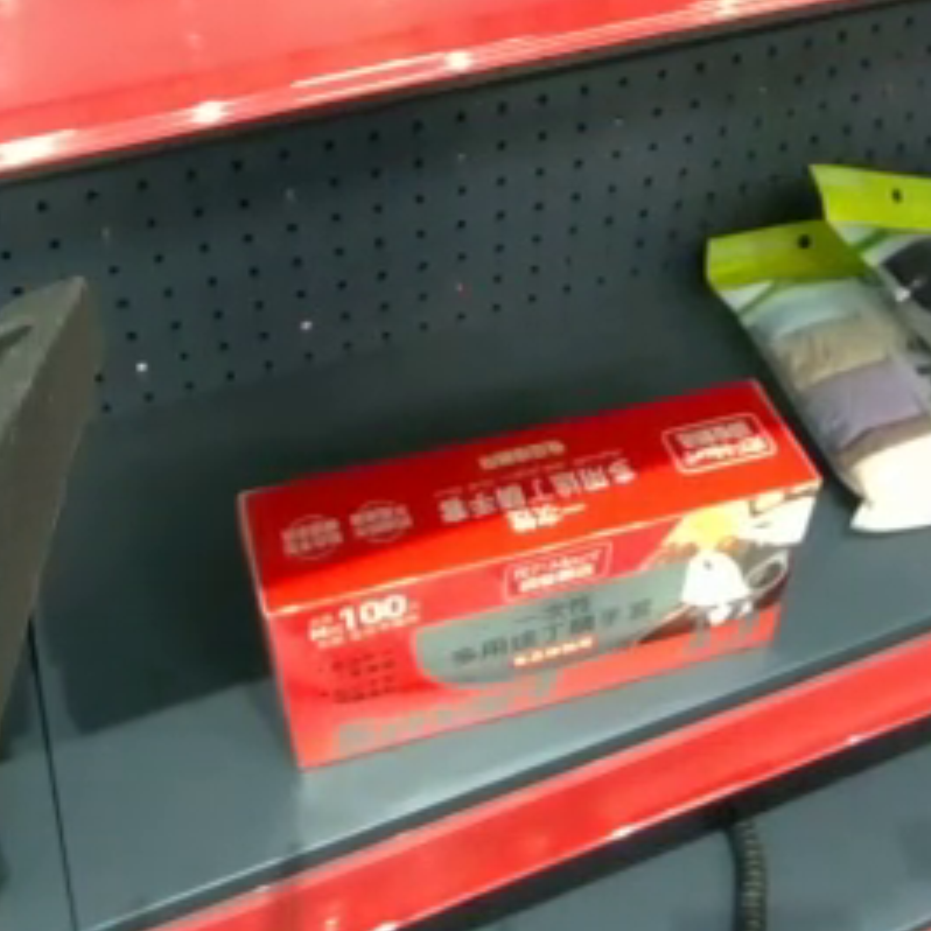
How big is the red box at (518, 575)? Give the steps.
Real size ~ 22.9 cm
Edges: (272, 631), (808, 511)
Size in pixels = sqrt((808 - 272)**2 + (631 - 511)**2) = 549 px
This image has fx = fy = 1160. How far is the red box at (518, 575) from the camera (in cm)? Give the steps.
Depth = focal length * real size / size in pixels = 1160 * 22.9 / 549 = 48.4 cm
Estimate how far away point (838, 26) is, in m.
0.694
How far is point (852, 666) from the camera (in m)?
0.561
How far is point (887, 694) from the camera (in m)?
0.572
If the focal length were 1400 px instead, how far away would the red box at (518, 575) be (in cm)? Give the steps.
Depth = focal length * real size / size in pixels = 1400 * 22.9 / 549 = 58.4 cm
